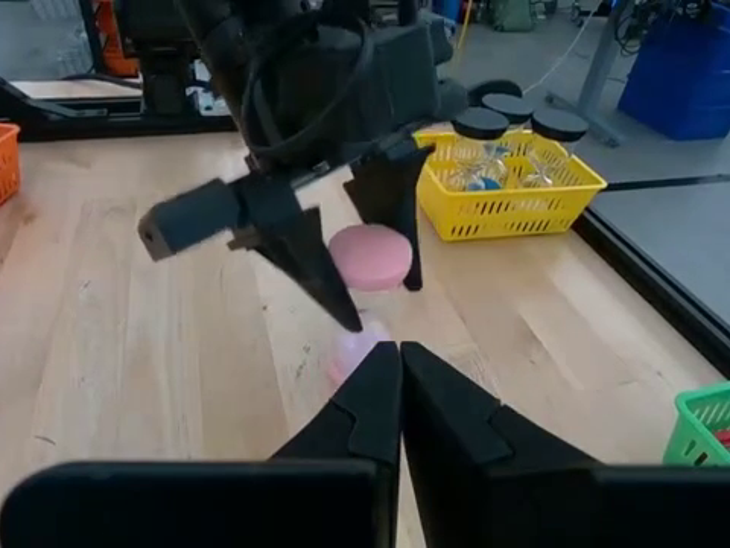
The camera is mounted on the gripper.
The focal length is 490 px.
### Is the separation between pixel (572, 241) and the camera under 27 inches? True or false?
True.

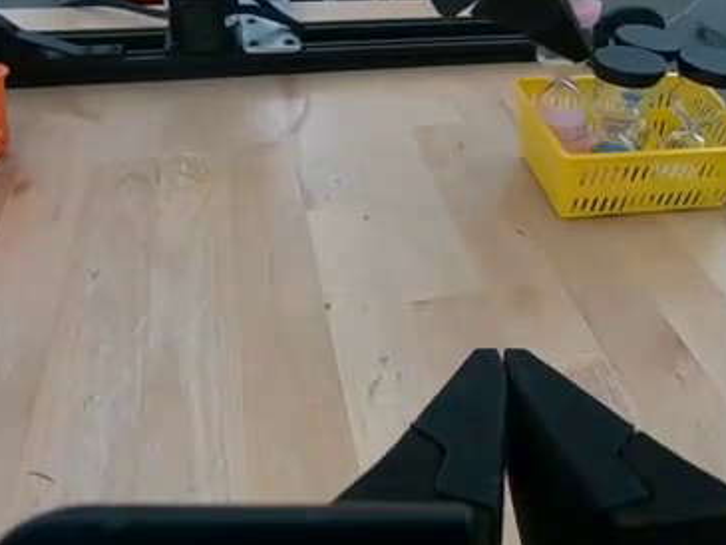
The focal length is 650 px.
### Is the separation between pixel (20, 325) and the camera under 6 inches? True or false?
False.

